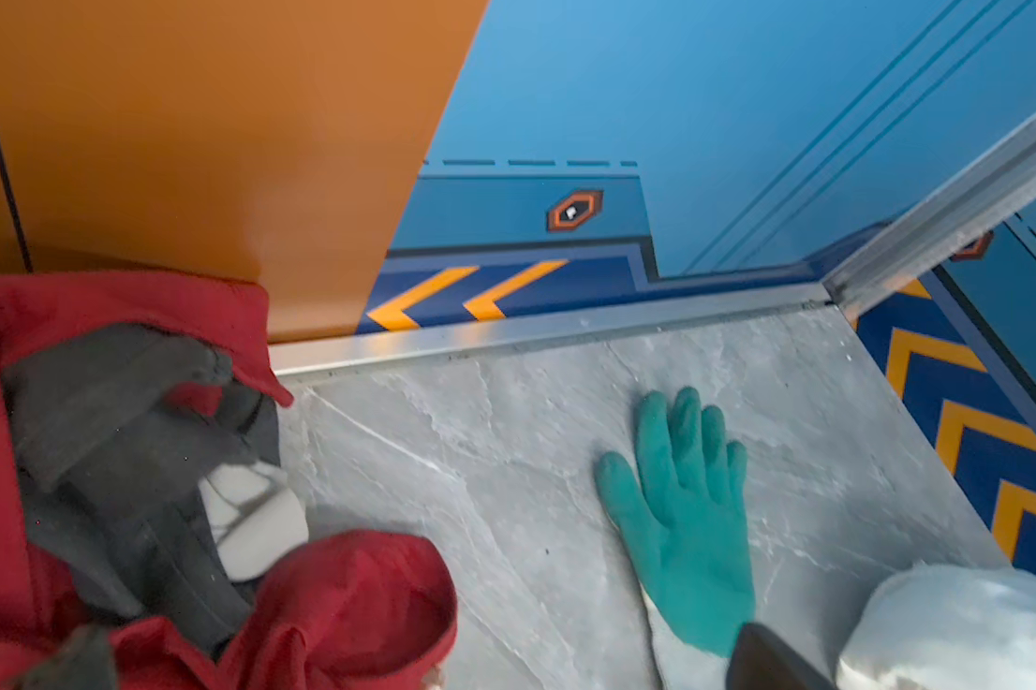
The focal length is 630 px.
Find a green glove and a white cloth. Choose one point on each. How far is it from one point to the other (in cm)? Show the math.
Green glove: at (681, 510), depth ≈ 45.6 cm
White cloth: at (256, 518), depth ≈ 32.6 cm
Difference across the image ≈ 27.6 cm
Depth difference = 45.6 - 32.6 = 13.0 cm
Distance = √(difference across the image² + depth difference²) = √(27.6² + 13.0²) = 30.5 cm
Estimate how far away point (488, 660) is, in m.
0.377
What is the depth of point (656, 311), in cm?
59.3
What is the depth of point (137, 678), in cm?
24.0
